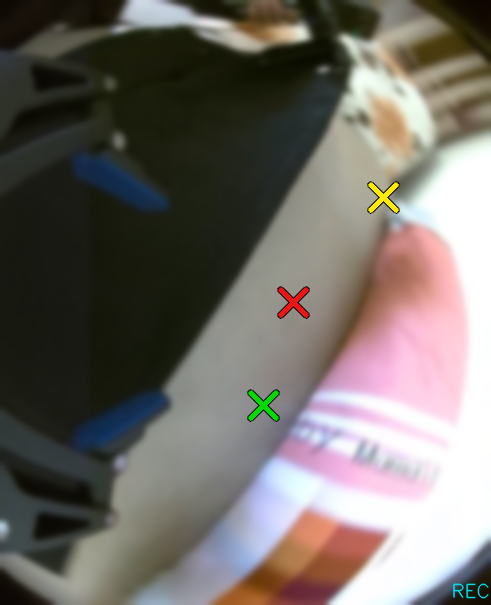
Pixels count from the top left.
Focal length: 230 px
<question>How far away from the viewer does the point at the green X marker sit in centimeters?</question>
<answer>18.9 centimetres</answer>
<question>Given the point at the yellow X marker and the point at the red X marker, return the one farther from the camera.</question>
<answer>the point at the yellow X marker</answer>
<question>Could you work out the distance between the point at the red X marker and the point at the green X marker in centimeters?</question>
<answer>9.8 centimetres</answer>
